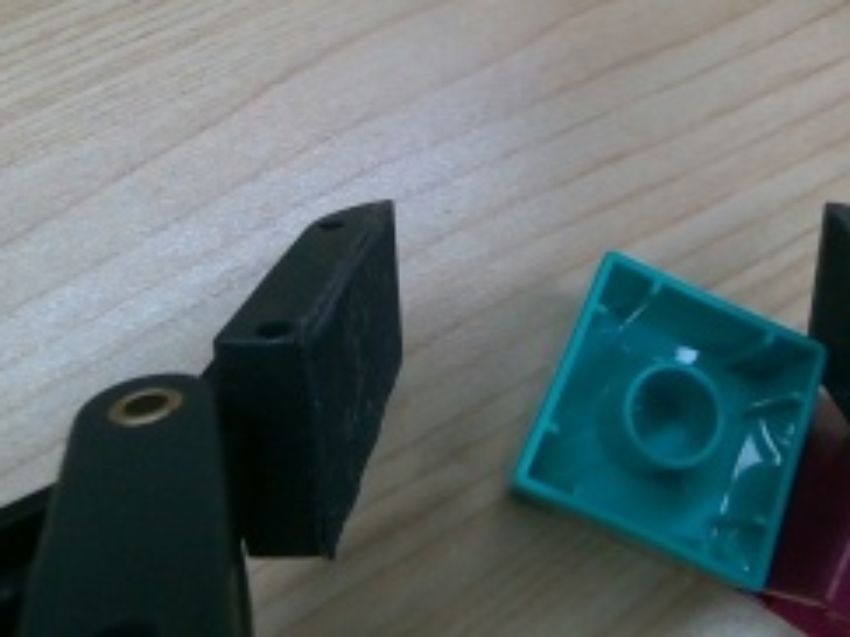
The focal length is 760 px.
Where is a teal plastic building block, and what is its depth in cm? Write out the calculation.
Position in the image: (673, 418)
Edge pixels: (634, 533), (734, 305)
Size in the image = √((734 − 634)² + (533 − 305)²) = 249 px
Actual size ≈ 2.7 cm
Depth = focal length × actual size ÷ size in the image = 760 × 2.7 ÷ 249 = 8.2 cm
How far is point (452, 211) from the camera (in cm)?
12.3
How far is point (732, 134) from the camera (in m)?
0.135
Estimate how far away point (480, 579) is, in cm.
10.5
